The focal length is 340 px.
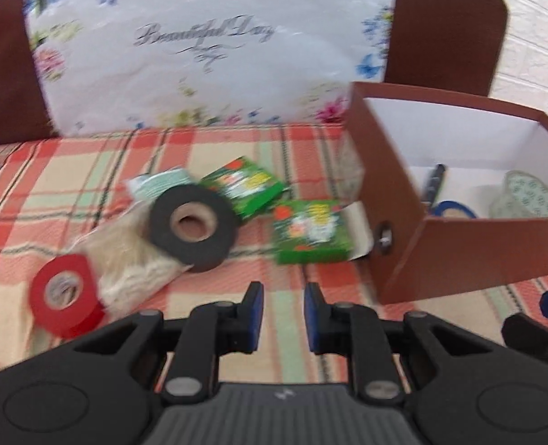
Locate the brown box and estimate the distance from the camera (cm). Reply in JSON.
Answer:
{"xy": [494, 238], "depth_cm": 19.5}

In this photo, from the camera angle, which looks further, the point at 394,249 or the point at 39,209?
the point at 39,209

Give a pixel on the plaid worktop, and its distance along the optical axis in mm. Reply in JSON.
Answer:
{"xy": [65, 174], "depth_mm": 347}

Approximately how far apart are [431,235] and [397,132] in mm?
185

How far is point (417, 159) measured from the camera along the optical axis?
36.7 centimetres

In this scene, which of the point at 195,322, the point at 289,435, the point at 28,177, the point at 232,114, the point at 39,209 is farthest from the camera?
the point at 232,114

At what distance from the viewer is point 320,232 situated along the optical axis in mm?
276

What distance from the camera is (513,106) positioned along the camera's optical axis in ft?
1.04

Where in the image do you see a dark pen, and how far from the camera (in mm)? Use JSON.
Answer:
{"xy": [434, 183], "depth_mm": 343}

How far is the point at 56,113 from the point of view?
0.39 metres

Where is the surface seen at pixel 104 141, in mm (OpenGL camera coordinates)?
(-225, 105, -398)

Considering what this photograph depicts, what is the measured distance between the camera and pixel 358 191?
0.30m

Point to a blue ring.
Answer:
[456,210]

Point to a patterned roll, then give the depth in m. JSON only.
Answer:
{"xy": [528, 195], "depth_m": 0.323}

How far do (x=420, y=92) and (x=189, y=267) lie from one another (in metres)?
0.28

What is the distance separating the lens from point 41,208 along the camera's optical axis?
1.001 feet

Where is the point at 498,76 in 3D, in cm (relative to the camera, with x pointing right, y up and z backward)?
(38.3, 24.8, -44.4)

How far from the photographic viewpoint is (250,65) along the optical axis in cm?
39.1

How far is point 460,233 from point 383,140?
89 millimetres

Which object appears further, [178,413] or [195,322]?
[195,322]

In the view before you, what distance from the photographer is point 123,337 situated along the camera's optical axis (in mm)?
80

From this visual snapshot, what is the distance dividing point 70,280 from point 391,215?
0.843 feet
